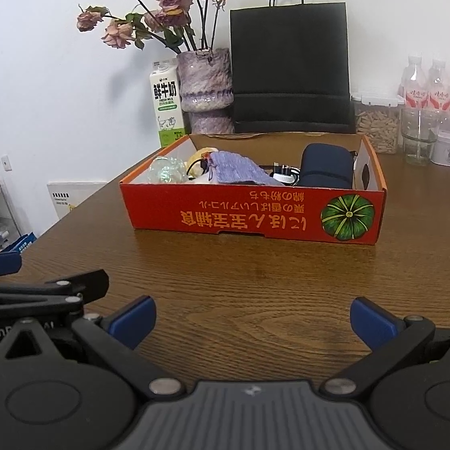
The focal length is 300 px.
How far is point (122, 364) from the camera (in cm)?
6.2
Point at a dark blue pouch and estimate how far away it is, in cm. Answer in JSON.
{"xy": [325, 165], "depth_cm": 38.0}
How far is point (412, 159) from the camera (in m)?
0.552
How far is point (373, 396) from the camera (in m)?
0.051
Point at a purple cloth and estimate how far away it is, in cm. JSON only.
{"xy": [237, 169], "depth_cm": 42.4}
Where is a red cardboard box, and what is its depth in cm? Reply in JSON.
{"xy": [253, 211], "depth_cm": 34.5}
